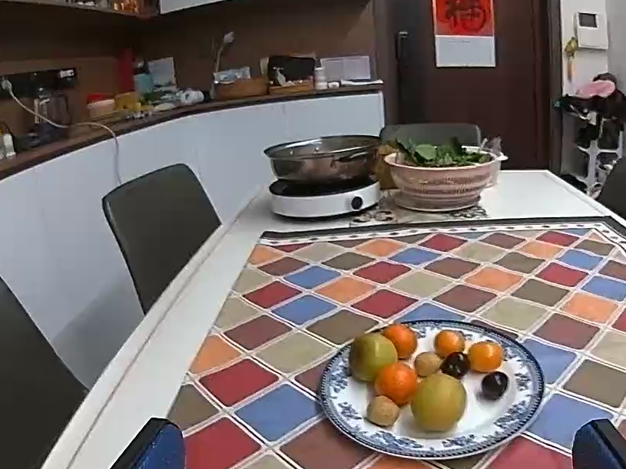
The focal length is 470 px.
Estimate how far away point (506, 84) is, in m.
2.367
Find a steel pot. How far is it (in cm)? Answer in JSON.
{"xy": [339, 156], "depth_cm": 88.6}
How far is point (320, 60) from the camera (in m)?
2.111
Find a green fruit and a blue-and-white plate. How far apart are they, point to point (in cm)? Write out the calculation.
Green fruit: pixel (437, 403), depth ≈ 38.3 cm
Blue-and-white plate: pixel (488, 424), depth ≈ 39.3 cm
Offset across the image ≈ 5.2 cm
Depth offset = 39.3 − 38.3 = 1.0 cm
Total distance = √(offset across the image² + depth offset²) = √(5.2² + 1.0²) = 5.3 cm
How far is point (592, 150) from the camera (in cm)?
210.4
